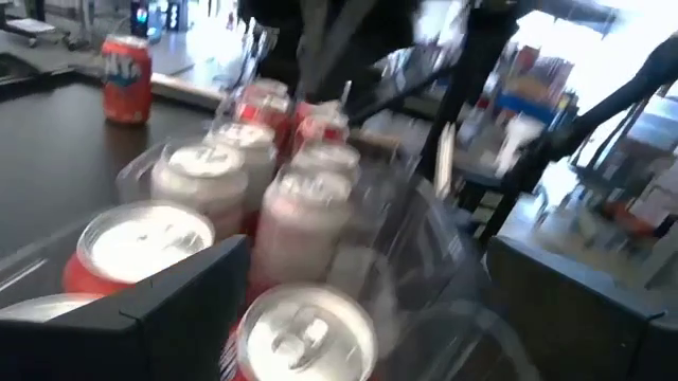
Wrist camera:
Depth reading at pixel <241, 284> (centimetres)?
10
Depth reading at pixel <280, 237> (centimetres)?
23
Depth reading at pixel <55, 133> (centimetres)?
49
